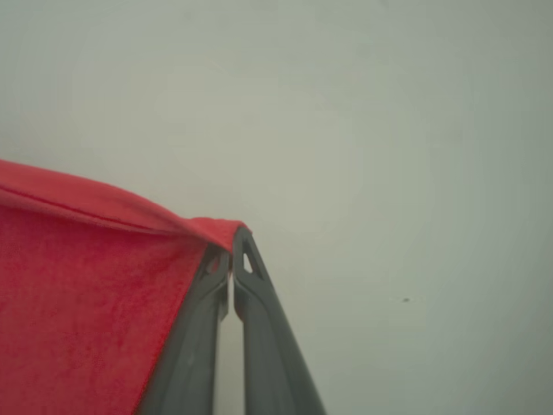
> I need to know: is point (457, 48) over 800 mm from the camera?
no
> What is the distance between point (513, 179) and the plain pale wall at (390, 114), measured point to point?
Just about 162 mm.
> How far is point (457, 48) away from point (330, 226)?
243 mm
> Estimate the distance from the camera to point (335, 112).
About 347 mm from the camera.
> Would you say the plain pale wall at (390, 114) sits under 200 mm away from the camera?
no
